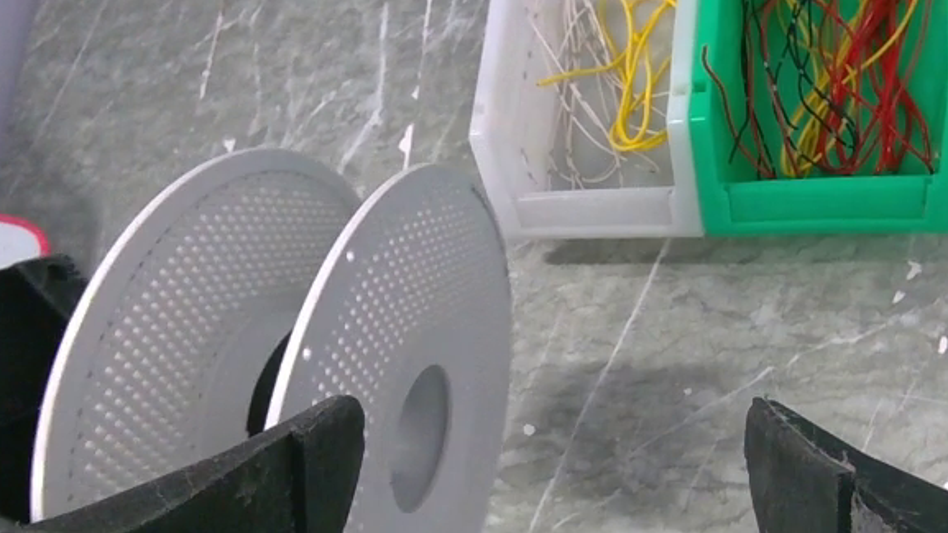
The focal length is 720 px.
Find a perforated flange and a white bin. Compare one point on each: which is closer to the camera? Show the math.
Perforated flange: at (196, 291), depth ≈ 21.4 cm
White bin: at (534, 204), depth ≈ 40.2 cm
Comparison: 21.4 < 40.2
Closer: perforated flange
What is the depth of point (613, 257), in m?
0.426
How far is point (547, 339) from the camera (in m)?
0.432
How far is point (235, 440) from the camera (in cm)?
22.1
